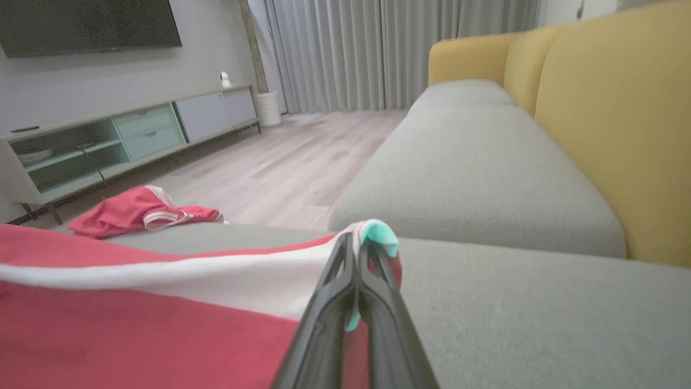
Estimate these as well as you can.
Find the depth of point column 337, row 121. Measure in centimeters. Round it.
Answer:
336
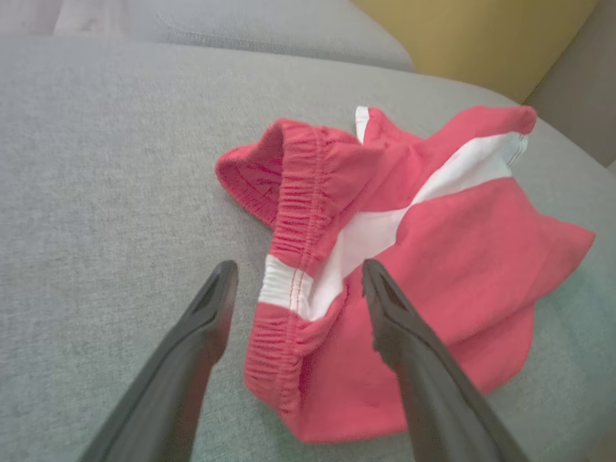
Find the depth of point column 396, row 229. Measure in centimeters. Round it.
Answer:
17
